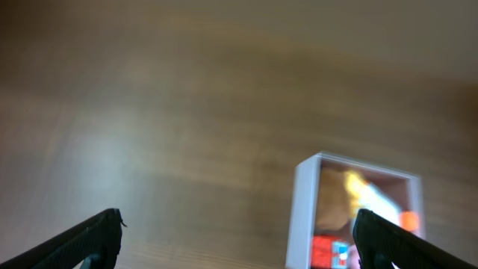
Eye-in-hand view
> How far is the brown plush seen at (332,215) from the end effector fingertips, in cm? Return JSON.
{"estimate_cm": 35.2}
